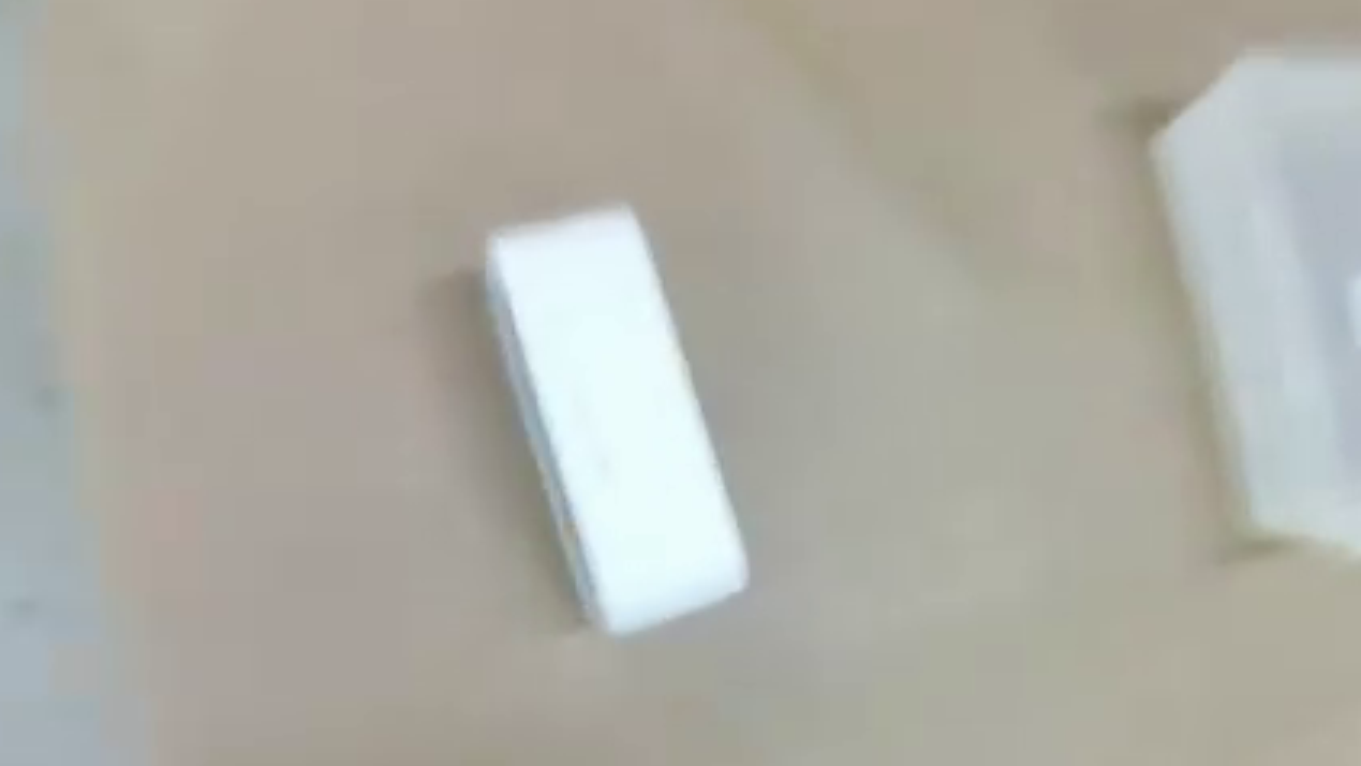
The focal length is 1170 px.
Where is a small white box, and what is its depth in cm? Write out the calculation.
Position in the image: (587, 333)
Endpoints: (551, 222), (675, 615)
Span in the image = sqrt((675 - 551)^2 + (615 - 222)^2) = 412 px
Real span ≈ 13.4 cm
Distance = focal length * real span / span in the image = 1170 * 13.4 / 412 = 38.1 cm
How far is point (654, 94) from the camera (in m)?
0.44
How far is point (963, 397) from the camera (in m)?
0.47
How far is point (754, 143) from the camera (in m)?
0.45
